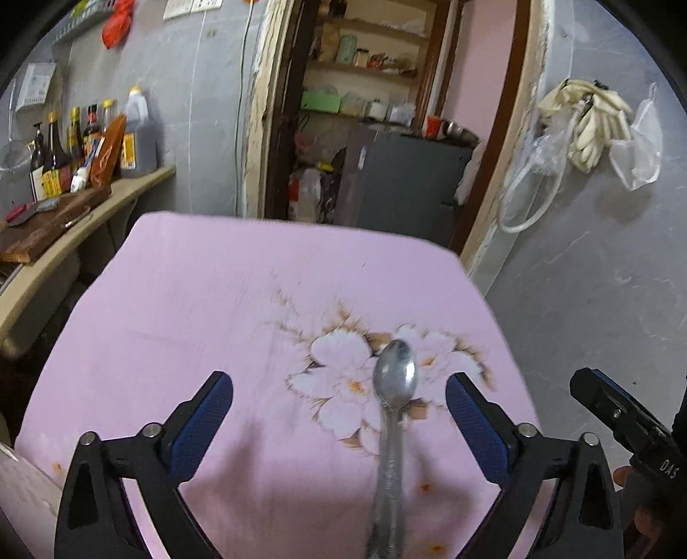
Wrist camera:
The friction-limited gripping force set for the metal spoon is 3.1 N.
**Question:** Find the distance between the plain grey metal spoon @ column 394, row 413 and pixel column 358, row 191. Report lengths in centimeters.
**Answer:** 104.7

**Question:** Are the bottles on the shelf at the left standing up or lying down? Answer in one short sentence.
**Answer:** The bottles are standing upright.

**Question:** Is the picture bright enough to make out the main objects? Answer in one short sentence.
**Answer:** Yes, the lighting is good enough to see the main objects clearly.

**Question:** If you measured from the camera, would pixel column 156, row 231 or the plain grey metal spoon @ column 394, row 413 be closer?
**Answer:** plain grey metal spoon @ column 394, row 413

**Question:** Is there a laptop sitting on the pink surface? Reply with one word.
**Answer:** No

**Question:** Depth of pixel column 150, row 419 from the viewer (centimeters)?
**Answer:** 13.7

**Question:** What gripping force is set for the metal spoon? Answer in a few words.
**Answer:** 3.1 N

**Question:** The printed white flower motif @ column 344, row 370 — depth (centimeters)?
**Answer:** 20.7

